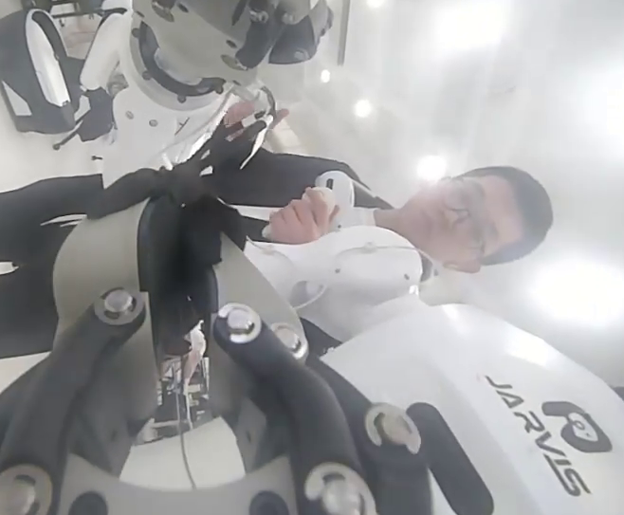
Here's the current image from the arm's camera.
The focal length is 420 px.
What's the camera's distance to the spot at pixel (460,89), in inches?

It's about 216.4 in away.

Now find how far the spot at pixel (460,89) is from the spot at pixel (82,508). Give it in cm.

Straight line: 604.4 cm.

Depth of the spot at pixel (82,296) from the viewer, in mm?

Close to 98 mm.

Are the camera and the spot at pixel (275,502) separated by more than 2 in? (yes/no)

yes

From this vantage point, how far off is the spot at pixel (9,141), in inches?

Estimated at 78.6 in.

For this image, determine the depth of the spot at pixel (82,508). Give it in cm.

I'd estimate 5.8 cm.

